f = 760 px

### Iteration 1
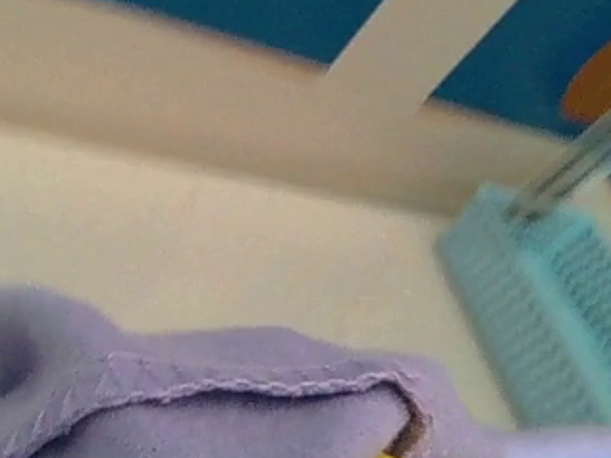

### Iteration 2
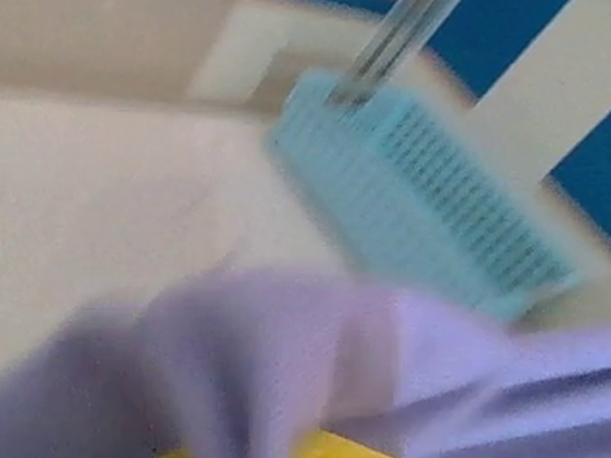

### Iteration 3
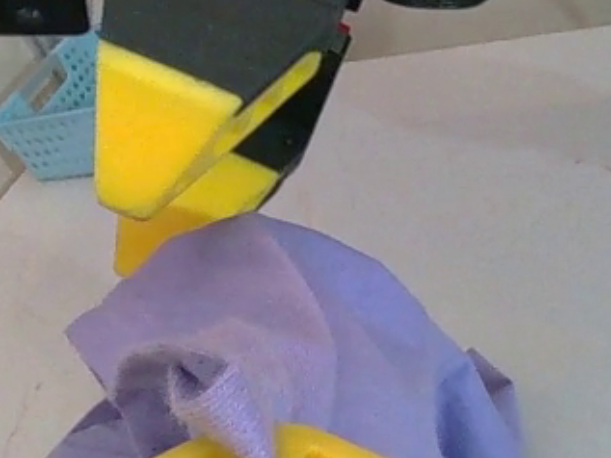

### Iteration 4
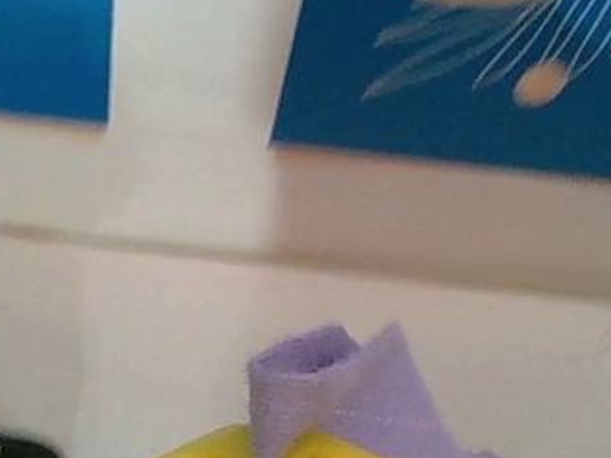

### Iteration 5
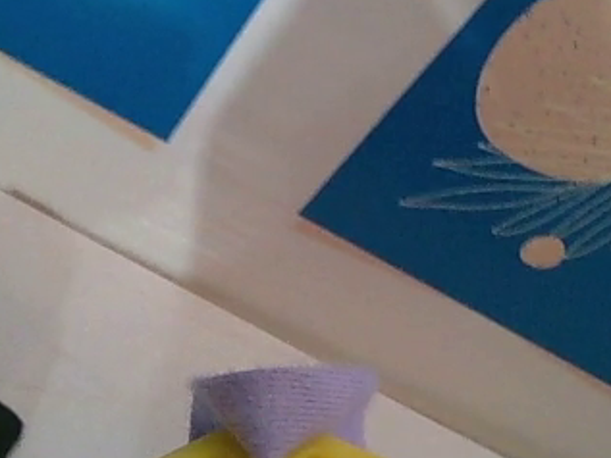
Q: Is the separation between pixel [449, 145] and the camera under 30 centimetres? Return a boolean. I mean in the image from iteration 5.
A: false
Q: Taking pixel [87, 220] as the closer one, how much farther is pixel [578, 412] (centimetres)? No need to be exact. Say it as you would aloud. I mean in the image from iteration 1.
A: eleven centimetres
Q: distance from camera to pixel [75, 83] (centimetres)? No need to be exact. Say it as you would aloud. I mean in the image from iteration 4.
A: fifty-three centimetres
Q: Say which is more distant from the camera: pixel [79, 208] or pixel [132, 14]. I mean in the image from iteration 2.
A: pixel [132, 14]
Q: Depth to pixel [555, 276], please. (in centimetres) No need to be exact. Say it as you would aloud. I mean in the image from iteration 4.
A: seventy-two centimetres
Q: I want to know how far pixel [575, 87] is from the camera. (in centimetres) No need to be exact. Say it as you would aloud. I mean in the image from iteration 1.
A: eighty-one centimetres
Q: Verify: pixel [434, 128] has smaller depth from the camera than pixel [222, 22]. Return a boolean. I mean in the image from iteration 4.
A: false
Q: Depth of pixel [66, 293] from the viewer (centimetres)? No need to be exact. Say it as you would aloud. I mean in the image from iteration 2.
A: forty-eight centimetres
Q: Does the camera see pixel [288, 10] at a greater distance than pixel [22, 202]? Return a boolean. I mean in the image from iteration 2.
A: true
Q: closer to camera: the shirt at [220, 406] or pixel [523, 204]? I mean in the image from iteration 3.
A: the shirt at [220, 406]
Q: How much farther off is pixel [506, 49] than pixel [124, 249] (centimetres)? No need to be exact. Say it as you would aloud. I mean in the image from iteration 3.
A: forty-four centimetres
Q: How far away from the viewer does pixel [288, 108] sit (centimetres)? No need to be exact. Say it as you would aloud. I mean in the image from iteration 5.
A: fifty-seven centimetres
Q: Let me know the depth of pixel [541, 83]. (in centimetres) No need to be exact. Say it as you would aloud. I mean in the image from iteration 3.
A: sixty-three centimetres
